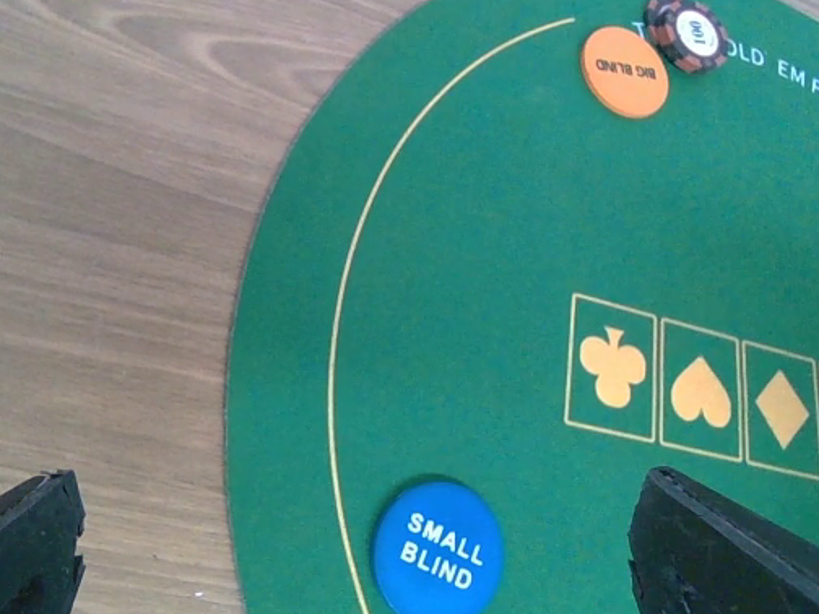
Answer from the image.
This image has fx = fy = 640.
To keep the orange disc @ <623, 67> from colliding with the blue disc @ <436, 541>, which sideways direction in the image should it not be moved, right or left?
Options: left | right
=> left
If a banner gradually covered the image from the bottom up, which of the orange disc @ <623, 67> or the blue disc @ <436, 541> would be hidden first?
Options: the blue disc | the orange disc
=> the blue disc
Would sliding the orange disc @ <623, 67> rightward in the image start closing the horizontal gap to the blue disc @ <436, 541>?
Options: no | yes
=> no
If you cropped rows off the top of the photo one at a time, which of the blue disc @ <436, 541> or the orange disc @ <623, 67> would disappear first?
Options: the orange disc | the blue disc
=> the orange disc
